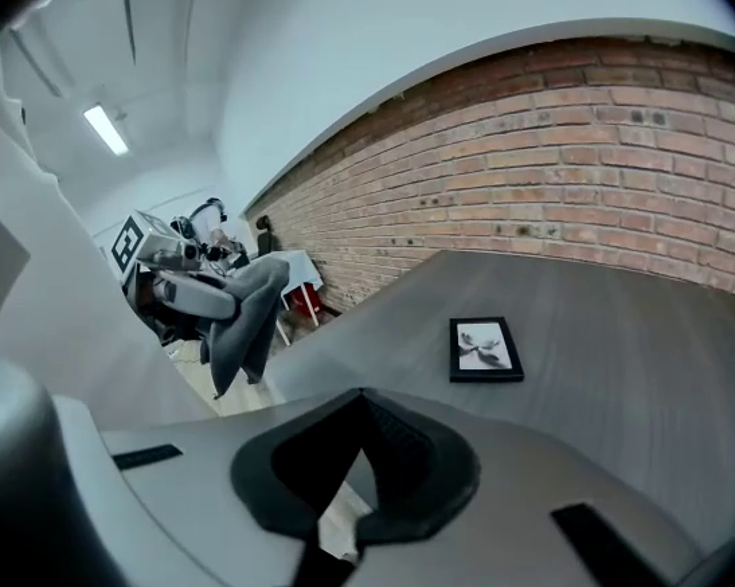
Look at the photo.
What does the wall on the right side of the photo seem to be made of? Reddish-brown bricks
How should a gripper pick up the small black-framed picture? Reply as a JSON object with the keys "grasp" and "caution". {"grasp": "close the jaws on opposite edges of the black frame", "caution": "grip gently and avoid pressing on the picture's front"}
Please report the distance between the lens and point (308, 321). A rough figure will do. Its depth is about 2.1 m.
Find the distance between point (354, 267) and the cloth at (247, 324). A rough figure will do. Roughly 1.3 m in a straight line.
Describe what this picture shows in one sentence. A wide-angle view past a dark gripper shows a small black-framed picture on a grey wood-grain surface beside a brick wall, with grey cloth hanging from a device bearing a black-and-white marker and a white-covered table in the background.
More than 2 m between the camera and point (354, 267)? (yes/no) no
